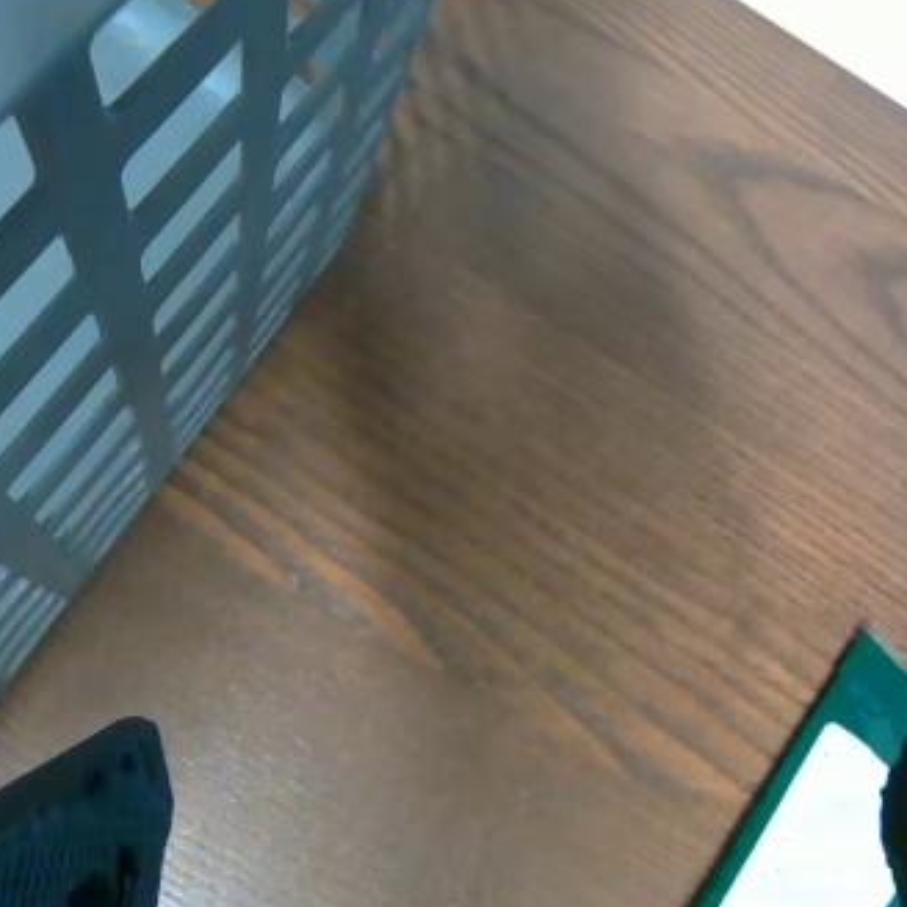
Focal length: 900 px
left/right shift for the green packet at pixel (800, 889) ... 10.1 centimeters right
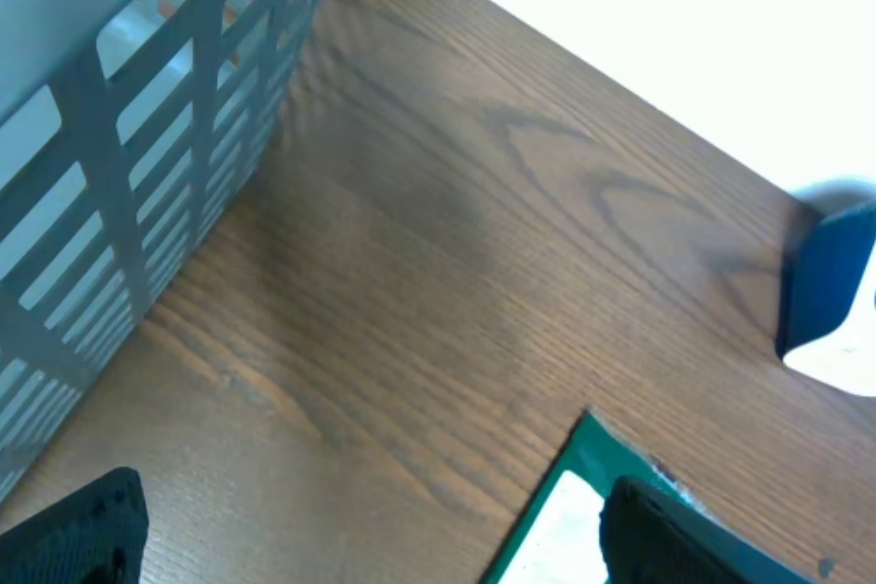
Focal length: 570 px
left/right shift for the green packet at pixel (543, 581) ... 9.9 centimeters right
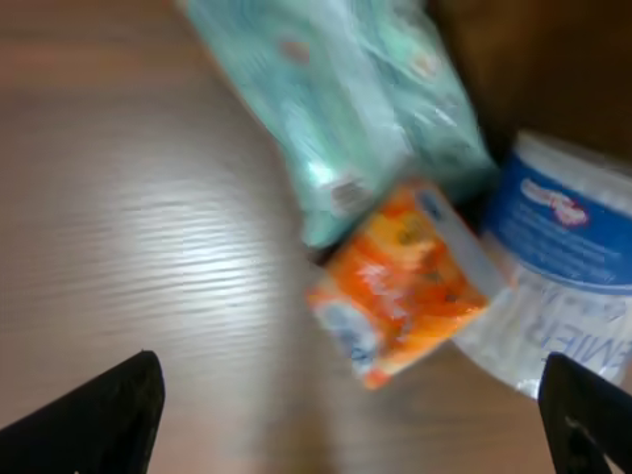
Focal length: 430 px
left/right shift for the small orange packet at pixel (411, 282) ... 2.3 centimeters right
